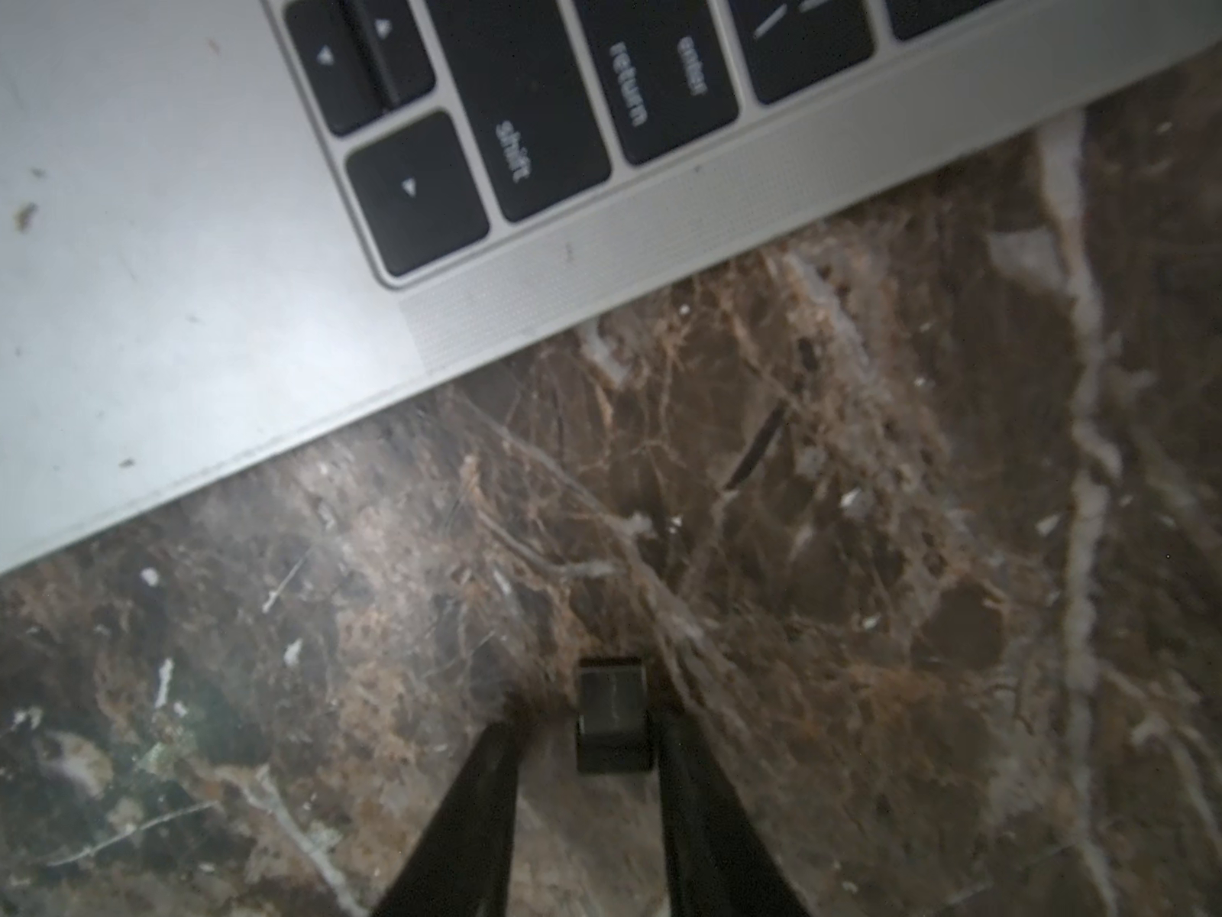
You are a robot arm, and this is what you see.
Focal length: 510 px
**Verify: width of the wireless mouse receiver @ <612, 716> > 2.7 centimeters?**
no

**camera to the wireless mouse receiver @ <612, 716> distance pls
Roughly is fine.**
9 centimeters

